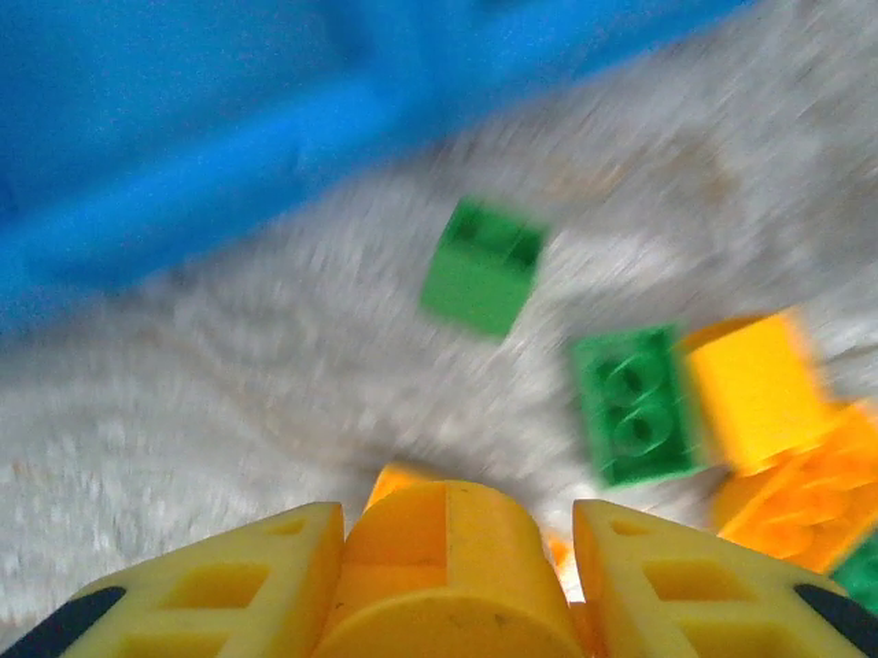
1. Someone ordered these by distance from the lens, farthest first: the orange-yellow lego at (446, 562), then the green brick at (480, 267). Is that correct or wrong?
wrong
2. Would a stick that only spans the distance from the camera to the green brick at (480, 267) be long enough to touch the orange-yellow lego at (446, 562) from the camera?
yes
